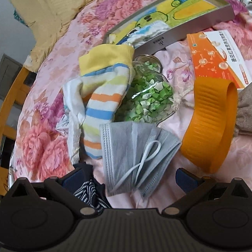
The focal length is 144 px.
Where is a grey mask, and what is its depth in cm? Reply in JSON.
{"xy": [135, 153], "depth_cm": 16.1}
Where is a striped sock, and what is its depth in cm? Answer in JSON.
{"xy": [100, 101], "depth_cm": 18.3}
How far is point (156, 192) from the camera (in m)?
0.170
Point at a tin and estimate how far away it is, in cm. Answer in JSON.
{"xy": [186, 29], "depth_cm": 20.6}
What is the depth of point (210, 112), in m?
0.126
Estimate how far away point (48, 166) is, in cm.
31.0
